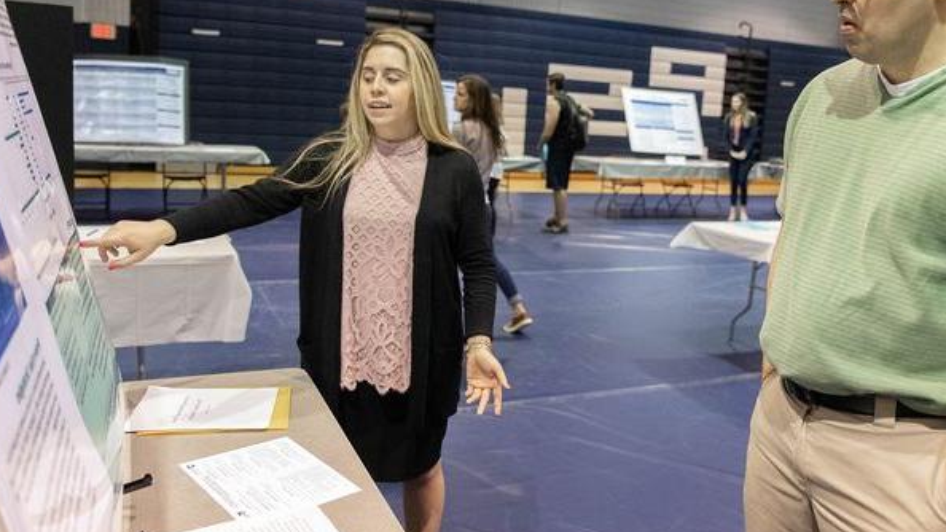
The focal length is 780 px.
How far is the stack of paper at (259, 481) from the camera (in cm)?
106.8
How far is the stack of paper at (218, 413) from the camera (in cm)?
130.6
